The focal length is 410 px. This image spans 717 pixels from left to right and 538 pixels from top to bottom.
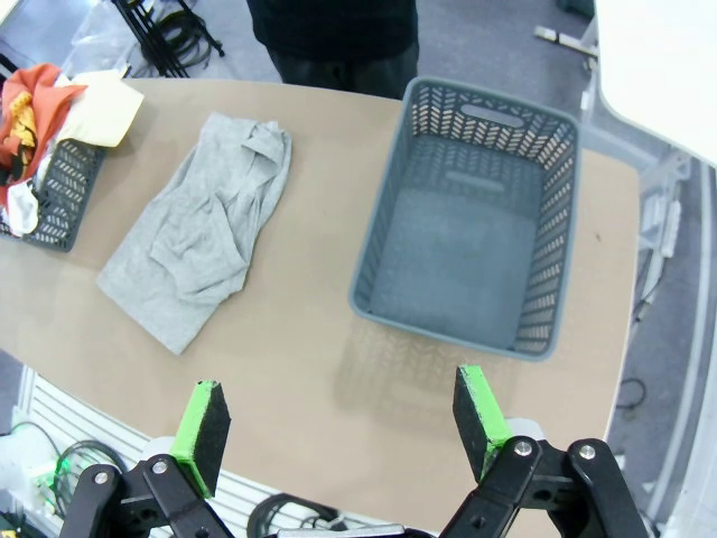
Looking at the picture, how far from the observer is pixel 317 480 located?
0.50m

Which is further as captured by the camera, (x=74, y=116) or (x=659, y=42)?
(x=659, y=42)

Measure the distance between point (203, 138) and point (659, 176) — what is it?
1.03 metres

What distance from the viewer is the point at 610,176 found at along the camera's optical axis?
53.3cm

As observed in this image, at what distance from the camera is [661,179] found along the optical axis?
0.82m

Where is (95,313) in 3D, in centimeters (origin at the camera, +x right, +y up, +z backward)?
(-43.2, -5.7, -57.0)

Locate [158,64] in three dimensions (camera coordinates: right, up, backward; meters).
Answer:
(-0.947, 1.012, -1.576)

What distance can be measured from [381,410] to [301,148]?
15.38 inches

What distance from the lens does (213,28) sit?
5.707ft

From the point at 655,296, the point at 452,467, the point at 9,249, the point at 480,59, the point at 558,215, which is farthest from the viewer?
the point at 480,59

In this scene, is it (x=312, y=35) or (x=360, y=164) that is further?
(x=312, y=35)

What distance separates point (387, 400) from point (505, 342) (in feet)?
0.57

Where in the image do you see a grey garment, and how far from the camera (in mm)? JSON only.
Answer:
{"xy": [196, 240], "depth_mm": 545}

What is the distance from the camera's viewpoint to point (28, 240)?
52.0cm

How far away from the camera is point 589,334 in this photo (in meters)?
0.49

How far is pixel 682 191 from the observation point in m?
1.43

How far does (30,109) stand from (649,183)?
138.2cm

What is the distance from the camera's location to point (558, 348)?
49.7 cm
